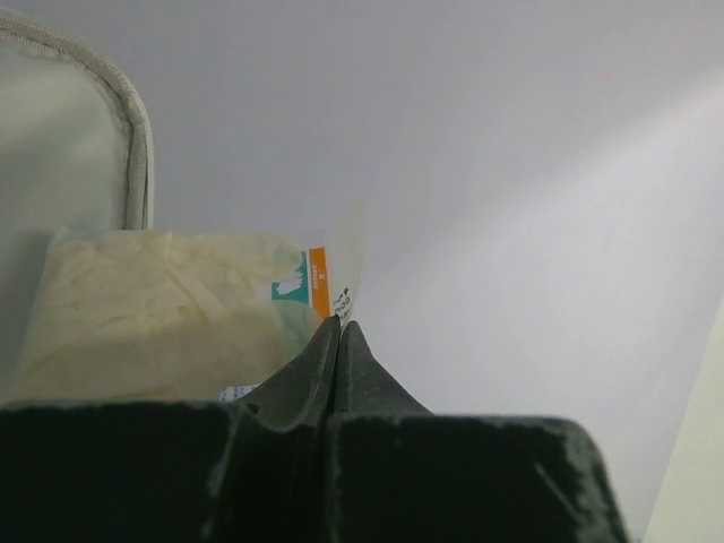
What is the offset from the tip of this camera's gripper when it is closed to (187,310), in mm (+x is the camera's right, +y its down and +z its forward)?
(-56, -5, 8)

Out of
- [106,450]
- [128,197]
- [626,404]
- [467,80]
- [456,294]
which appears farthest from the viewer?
[626,404]

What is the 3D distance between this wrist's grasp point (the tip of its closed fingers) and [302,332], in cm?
1.4

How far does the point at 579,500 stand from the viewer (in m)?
0.030

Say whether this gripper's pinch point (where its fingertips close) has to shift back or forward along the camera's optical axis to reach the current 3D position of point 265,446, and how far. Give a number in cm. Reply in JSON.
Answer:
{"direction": "back", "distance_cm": 10.6}

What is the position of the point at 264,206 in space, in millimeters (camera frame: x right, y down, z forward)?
(-106, -75, 488)

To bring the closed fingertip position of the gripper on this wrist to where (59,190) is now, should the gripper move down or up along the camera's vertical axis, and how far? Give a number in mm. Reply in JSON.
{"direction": "up", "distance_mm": 51}

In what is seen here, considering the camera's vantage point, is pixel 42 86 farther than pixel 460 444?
Yes

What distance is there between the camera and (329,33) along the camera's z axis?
0.450 meters

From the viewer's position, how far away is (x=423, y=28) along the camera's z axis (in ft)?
1.483

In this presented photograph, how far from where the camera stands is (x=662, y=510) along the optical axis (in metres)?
0.622

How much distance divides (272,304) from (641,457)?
65.2 centimetres

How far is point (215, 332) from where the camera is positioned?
15.5cm

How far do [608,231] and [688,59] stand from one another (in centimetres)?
19.5

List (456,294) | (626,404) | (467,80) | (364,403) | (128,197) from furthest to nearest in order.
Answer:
(626,404)
(456,294)
(467,80)
(128,197)
(364,403)

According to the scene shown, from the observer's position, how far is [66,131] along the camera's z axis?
182 millimetres

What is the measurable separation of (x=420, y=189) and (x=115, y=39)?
0.349m

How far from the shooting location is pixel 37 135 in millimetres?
176

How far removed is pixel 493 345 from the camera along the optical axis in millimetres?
542

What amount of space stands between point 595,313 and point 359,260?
0.984ft

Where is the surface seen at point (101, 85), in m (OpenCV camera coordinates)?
(-0.113, -0.082, 0.191)

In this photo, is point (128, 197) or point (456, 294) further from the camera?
point (456, 294)

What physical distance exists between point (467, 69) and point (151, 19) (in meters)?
0.327

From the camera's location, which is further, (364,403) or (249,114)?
(249,114)

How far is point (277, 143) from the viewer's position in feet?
1.551

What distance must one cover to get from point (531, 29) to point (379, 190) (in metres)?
0.228

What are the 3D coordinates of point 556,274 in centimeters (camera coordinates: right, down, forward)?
(23.2, 0.0, 52.4)
